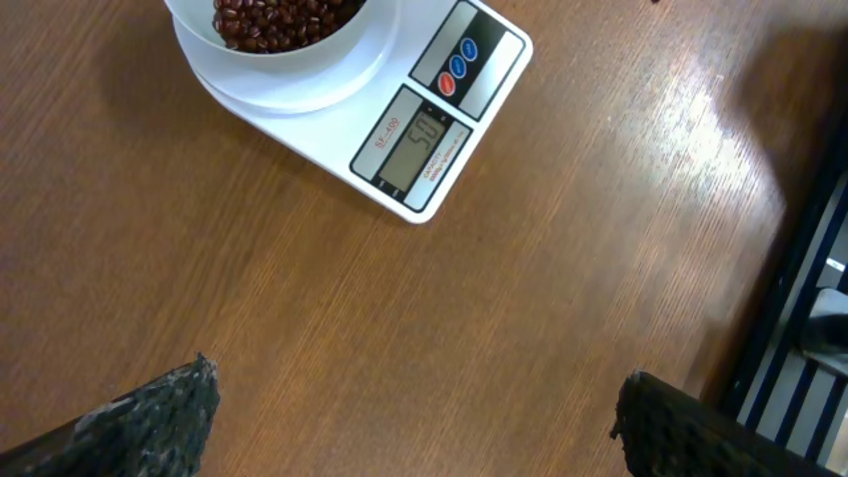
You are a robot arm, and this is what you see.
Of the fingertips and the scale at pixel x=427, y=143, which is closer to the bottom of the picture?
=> the fingertips
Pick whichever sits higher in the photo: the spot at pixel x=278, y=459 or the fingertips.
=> the fingertips
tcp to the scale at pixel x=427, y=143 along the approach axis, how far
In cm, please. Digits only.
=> 20.9
